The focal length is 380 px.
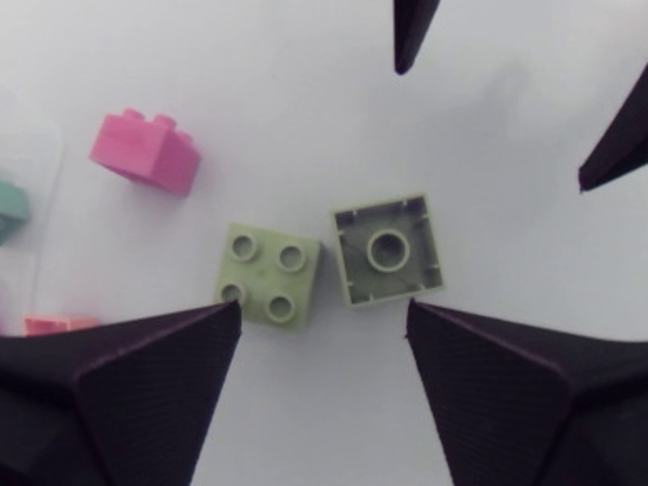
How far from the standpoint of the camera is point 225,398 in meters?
0.136

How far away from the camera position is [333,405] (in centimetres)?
13.2

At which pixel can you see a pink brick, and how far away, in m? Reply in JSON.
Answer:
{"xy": [147, 152], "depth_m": 0.117}

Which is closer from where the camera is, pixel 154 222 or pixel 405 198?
pixel 405 198

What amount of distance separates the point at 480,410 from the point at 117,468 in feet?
0.212

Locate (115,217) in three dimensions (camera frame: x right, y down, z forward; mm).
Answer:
(-91, -10, 148)

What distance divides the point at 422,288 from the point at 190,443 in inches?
3.08

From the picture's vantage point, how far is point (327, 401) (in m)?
0.133

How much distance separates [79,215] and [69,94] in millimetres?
72

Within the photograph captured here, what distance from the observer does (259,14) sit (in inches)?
6.05

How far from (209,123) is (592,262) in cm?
17.2

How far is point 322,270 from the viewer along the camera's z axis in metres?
0.138

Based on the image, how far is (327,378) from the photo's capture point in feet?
0.438

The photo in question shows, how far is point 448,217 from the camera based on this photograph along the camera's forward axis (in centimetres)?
13.6

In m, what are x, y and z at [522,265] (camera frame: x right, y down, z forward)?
(0.076, 0.010, 0.132)

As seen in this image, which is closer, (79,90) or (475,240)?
(475,240)

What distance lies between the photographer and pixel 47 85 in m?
0.163
